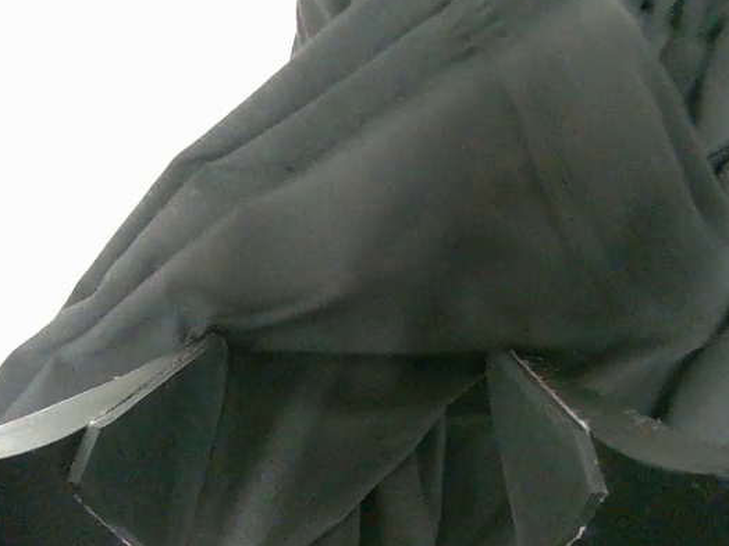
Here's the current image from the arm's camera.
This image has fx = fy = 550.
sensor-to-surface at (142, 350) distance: 125mm
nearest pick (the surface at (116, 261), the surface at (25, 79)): the surface at (116, 261)
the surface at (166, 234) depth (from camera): 116mm
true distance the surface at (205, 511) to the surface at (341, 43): 109mm
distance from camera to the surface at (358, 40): 108mm
